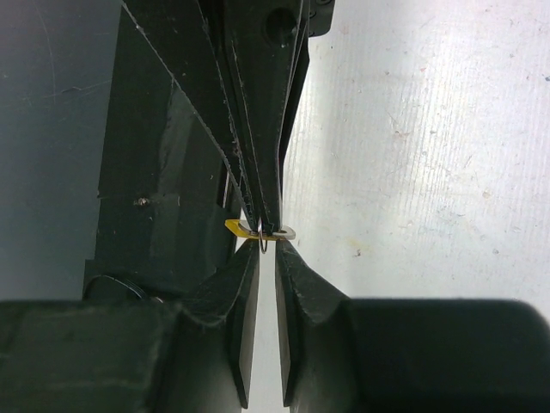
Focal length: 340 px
- foreground pick, the surface at <278, 35> vs the surface at <104, 94>: the surface at <278, 35>
- foreground pick, the surface at <210, 331> vs the surface at <487, 90>: the surface at <210, 331>
- foreground pick, the surface at <204, 39> vs the surface at <499, 264>: the surface at <204, 39>
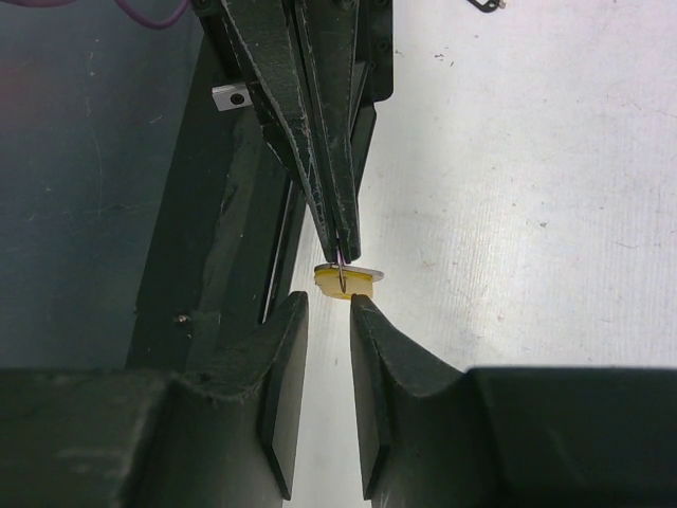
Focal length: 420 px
- foreground pick, the surface at <421, 484> vs the surface at <648, 35>: the surface at <421, 484>
- foreground pick, the surface at <562, 287> vs the surface at <142, 295>: the surface at <562, 287>
- foreground pick, the surface at <325, 375> vs the surface at <379, 326>: the surface at <379, 326>
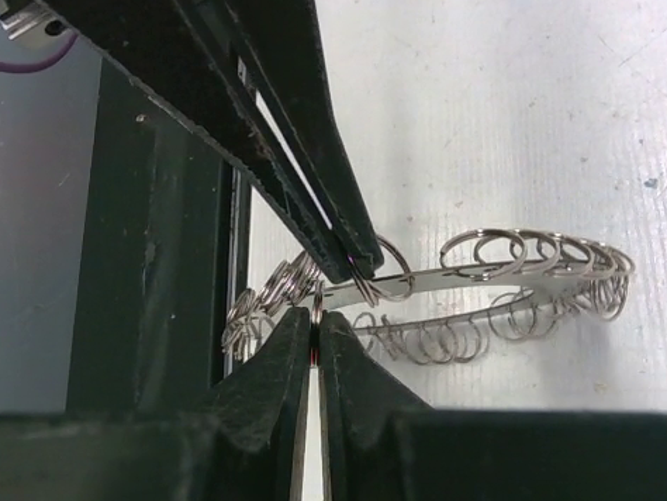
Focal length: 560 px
- foreground pick, the surface at <187, 204> vs the surface at <493, 317>: the surface at <493, 317>
- foreground pick, the surface at <144, 255> vs the surface at <382, 6>: the surface at <382, 6>
- foreground pick, the surface at <4, 109> vs the surface at <505, 193>: the surface at <505, 193>
